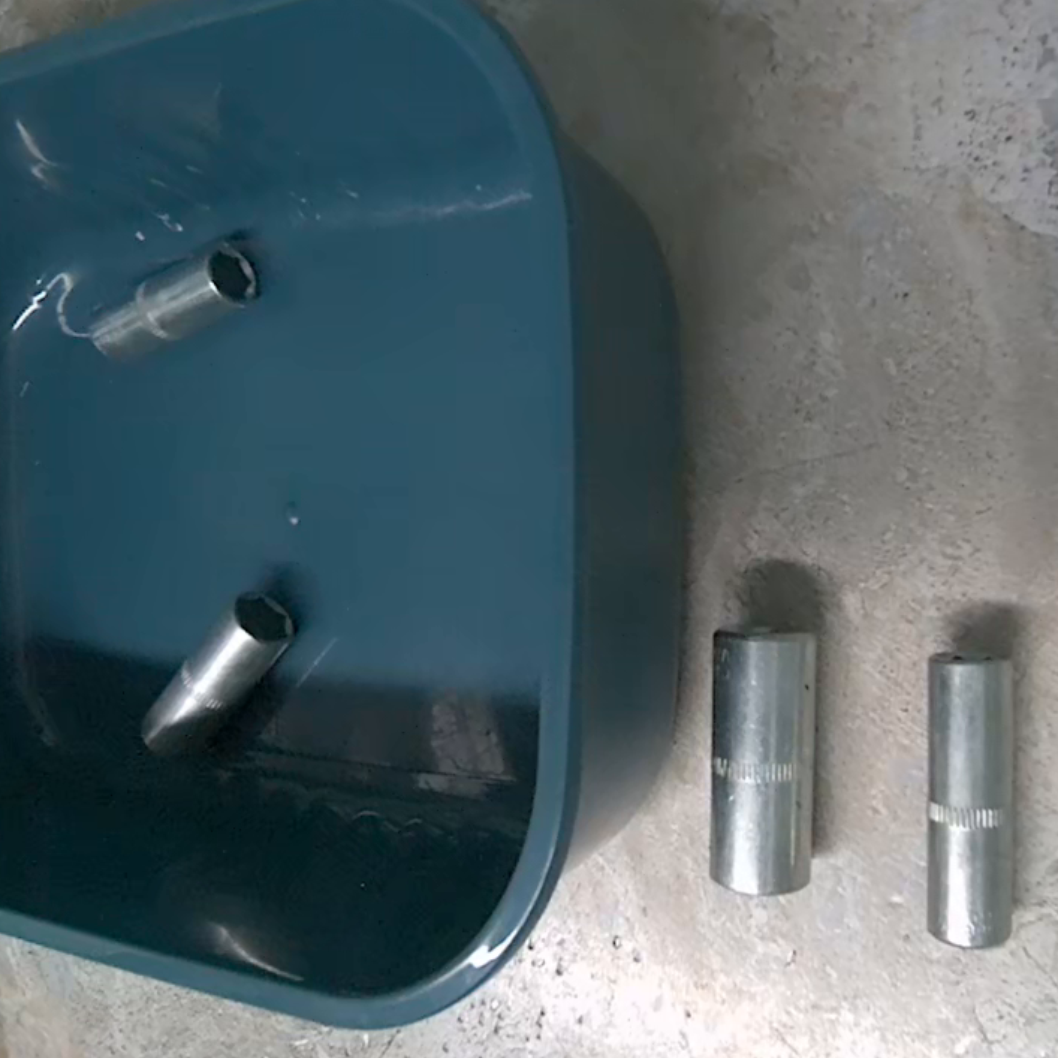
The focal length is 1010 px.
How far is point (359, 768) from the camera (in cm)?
24.2
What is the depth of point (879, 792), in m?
0.193
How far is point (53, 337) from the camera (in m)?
0.278
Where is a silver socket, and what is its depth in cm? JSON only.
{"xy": [762, 668], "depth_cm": 18.3}
